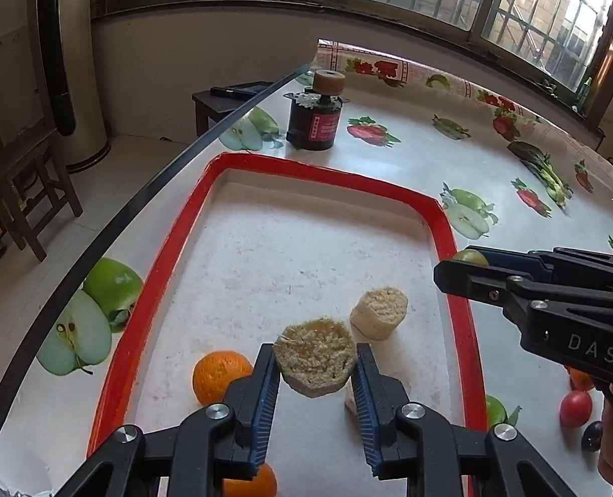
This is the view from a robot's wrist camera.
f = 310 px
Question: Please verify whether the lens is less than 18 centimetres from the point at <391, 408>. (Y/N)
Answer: Y

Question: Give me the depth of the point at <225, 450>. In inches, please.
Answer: 2.5 inches

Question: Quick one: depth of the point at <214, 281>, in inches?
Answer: 8.1 inches

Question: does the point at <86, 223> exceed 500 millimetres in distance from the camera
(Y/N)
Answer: Y

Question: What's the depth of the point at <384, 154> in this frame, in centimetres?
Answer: 37.1 centimetres

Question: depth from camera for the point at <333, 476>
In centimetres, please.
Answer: 13.4 centimetres

